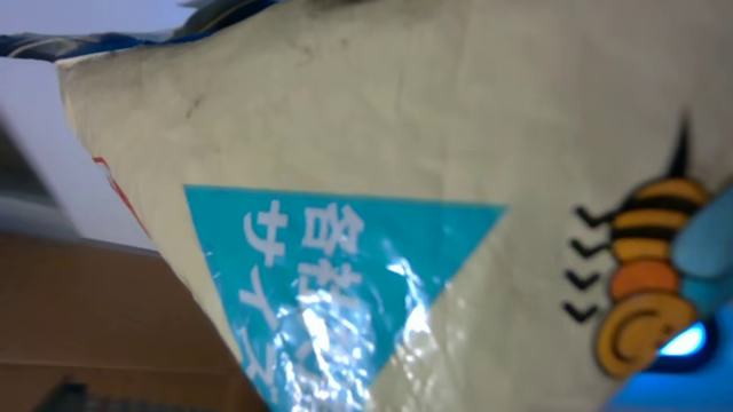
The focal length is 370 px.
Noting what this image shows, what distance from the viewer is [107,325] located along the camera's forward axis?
678 mm

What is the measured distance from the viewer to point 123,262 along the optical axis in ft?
2.317

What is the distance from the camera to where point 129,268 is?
711 mm

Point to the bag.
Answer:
(344, 137)

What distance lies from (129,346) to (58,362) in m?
0.104

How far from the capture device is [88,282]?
0.675 meters

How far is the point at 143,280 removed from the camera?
2.353 ft

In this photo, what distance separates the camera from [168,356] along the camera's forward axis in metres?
0.722

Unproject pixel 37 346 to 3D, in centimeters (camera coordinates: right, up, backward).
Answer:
(-55.1, -24.0, -62.3)

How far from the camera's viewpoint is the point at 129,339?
0.693 meters

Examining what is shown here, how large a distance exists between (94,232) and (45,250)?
110 millimetres

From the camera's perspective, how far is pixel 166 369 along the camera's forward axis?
28.03 inches

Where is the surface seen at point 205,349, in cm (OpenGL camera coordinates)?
(-32.2, -29.7, -75.5)
